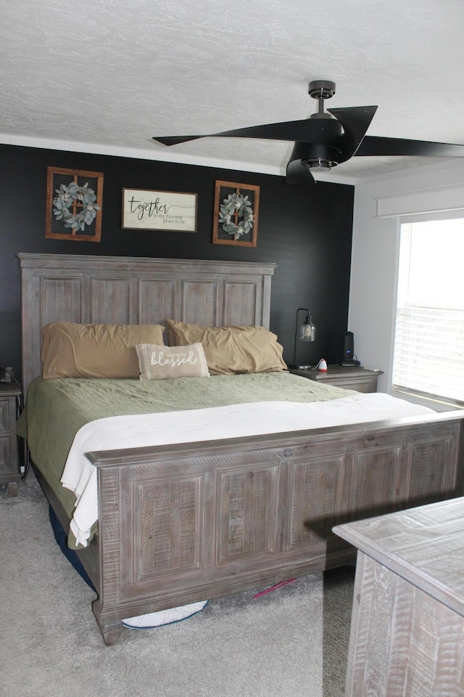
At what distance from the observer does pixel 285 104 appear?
10.5 ft

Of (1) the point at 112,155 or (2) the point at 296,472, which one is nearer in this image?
(2) the point at 296,472

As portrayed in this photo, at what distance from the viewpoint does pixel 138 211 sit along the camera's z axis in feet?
14.9

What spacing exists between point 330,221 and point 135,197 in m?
1.91

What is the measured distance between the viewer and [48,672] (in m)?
2.20

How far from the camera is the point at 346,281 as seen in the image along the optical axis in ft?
18.3

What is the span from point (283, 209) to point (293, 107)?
6.23 feet

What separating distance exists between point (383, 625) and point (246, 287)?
386 cm

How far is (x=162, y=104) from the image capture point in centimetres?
324

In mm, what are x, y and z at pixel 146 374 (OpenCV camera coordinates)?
(-593, 178, 3969)

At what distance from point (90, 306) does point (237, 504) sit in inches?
92.0

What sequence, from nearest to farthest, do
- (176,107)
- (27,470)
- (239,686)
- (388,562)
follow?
1. (388,562)
2. (239,686)
3. (176,107)
4. (27,470)

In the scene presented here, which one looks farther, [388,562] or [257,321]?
[257,321]

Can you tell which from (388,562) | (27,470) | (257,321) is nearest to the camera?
(388,562)

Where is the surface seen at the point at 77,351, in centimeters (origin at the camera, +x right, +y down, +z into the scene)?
(-107, 2, 398)

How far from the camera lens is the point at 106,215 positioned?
4469 millimetres

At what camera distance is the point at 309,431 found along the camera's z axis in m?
2.72

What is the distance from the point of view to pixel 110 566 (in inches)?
91.7

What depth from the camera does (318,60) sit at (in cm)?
251

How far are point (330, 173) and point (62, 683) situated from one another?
438 centimetres

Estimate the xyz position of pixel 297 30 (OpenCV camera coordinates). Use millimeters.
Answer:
(253, -1224, 2213)

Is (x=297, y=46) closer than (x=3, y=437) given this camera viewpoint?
Yes

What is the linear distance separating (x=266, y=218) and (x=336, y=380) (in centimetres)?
155
